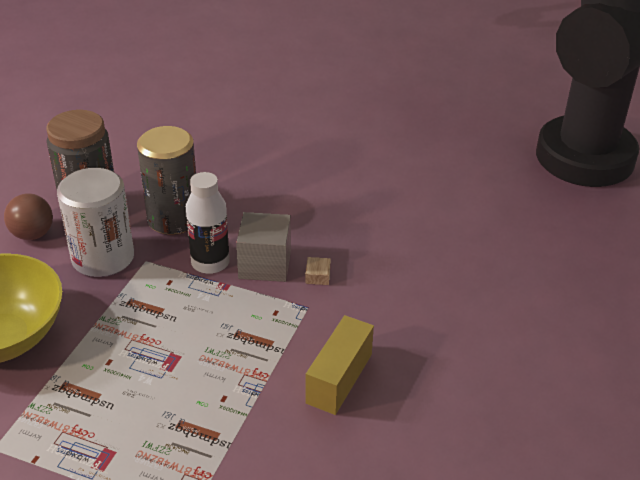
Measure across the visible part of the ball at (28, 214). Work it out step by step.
Actual span ≈ 5.5 cm
Endpoints: (28, 193), (28, 239)
Apparent span = 239 - 193 = 46 px
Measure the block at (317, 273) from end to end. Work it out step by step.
Actual span ≈ 3.1 cm
Endpoints: (317, 283), (319, 258)
Apparent span = √((319 - 317)² + (283 - 258)²) = 25 px
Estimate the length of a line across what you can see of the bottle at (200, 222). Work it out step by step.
Actual span ≈ 4.4 cm
Endpoints: (187, 224), (226, 220)
Apparent span = √((226 - 187)² + (224 - 220)²) = 39 px
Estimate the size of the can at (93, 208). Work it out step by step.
Actual span ≈ 12.5 cm
Endpoints: (86, 169), (107, 275)
Apparent span = √((107 - 86)² + (275 - 169)²) = 108 px
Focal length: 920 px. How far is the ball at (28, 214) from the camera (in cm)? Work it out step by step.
Depth = focal length × actual span / apparent span = 920 × 5.5 / 46 = 110.0 cm
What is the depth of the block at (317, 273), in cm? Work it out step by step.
Depth = focal length × actual span / apparent span = 920 × 3.1 / 25 = 114.1 cm
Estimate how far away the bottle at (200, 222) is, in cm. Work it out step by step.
Depth = focal length × actual span / apparent span = 920 × 4.4 / 39 = 103.8 cm
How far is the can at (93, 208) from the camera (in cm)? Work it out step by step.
Depth = focal length × actual span / apparent span = 920 × 12.5 / 108 = 106.5 cm
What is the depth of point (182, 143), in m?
1.075
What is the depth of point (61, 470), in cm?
86.8
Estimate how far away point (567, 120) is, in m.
1.226
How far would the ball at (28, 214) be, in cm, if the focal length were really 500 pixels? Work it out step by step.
Depth = focal length × actual span / apparent span = 500 × 5.5 / 46 = 59.8 cm
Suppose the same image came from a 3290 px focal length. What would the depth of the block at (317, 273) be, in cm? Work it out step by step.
Depth = focal length × actual span / apparent span = 3290 × 3.1 / 25 = 408.0 cm
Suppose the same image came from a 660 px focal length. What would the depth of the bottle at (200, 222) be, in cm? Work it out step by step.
Depth = focal length × actual span / apparent span = 660 × 4.4 / 39 = 74.5 cm
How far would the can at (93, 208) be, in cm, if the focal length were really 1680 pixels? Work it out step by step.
Depth = focal length × actual span / apparent span = 1680 × 12.5 / 108 = 194.4 cm
